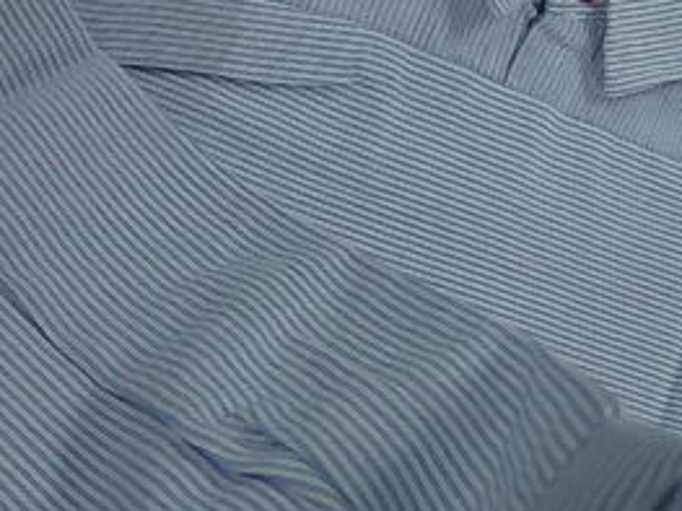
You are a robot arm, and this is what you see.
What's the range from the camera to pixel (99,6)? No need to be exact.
I'd say 14 in.
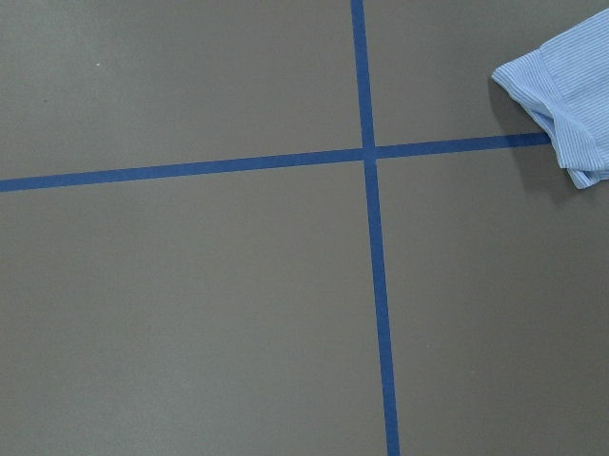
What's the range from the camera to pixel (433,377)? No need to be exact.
I'd say 14 in.
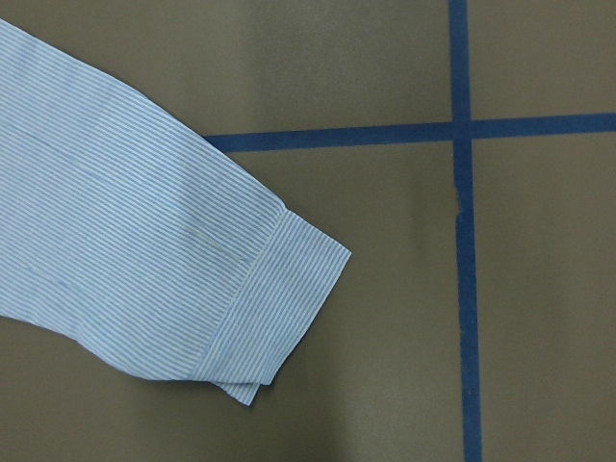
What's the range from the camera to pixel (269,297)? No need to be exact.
I'd say 10 in.
